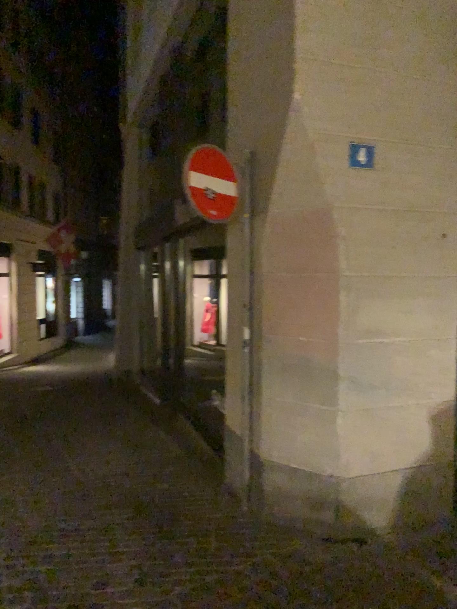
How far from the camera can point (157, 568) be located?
9.51ft

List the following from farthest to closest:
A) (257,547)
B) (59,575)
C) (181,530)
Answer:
1. (181,530)
2. (257,547)
3. (59,575)

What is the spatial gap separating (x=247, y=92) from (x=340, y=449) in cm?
250

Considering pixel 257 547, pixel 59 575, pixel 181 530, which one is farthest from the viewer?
pixel 181 530

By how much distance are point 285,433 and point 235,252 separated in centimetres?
132

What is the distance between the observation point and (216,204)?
3.56 m

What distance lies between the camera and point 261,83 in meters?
3.50

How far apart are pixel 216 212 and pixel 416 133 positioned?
1.45 meters

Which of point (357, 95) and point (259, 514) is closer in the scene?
point (357, 95)

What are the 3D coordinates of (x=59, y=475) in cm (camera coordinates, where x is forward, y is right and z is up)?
(463, -153, -162)

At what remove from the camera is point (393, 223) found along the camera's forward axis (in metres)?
3.41

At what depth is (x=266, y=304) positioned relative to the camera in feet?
11.8

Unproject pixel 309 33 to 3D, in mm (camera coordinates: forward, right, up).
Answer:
(3100, 498, 1610)

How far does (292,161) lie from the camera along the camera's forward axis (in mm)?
3252

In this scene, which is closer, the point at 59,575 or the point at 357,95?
the point at 59,575

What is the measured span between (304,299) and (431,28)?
80.4 inches

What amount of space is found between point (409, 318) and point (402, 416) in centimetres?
67

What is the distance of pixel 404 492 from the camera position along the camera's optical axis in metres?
3.58

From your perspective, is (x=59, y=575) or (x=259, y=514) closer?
(x=59, y=575)

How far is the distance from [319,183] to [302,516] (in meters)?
2.24

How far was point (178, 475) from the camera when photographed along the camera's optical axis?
457 centimetres

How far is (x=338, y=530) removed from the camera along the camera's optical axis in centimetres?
337

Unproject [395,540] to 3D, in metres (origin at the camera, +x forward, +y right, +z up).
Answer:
(3.31, 1.09, -1.57)
